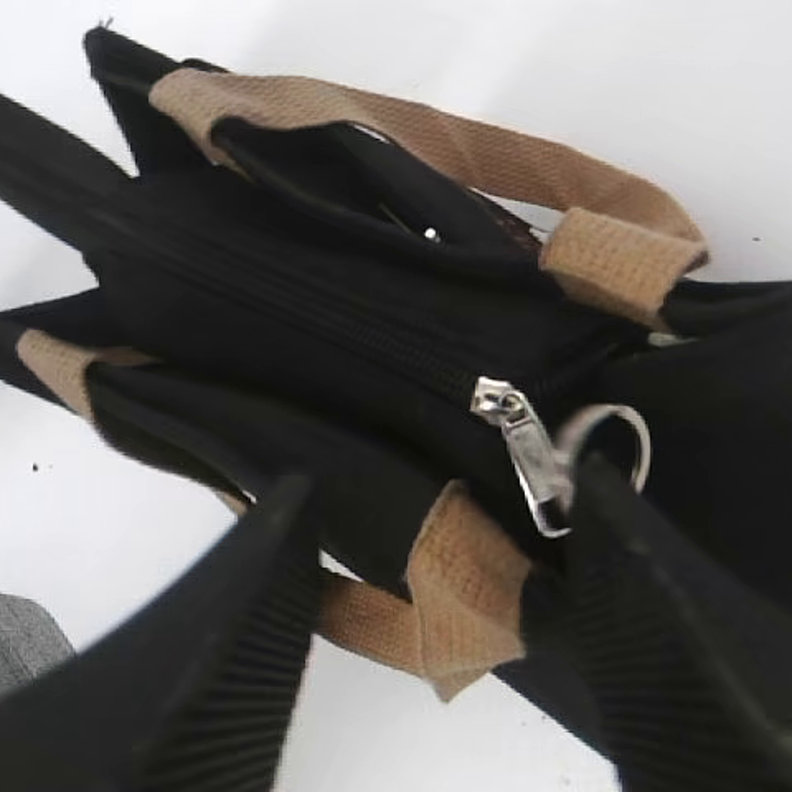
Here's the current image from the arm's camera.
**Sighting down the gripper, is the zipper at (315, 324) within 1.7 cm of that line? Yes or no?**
no

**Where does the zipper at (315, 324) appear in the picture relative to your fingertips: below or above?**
above

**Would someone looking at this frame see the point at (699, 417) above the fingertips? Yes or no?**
yes

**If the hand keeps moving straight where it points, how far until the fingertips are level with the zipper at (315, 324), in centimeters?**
7.1

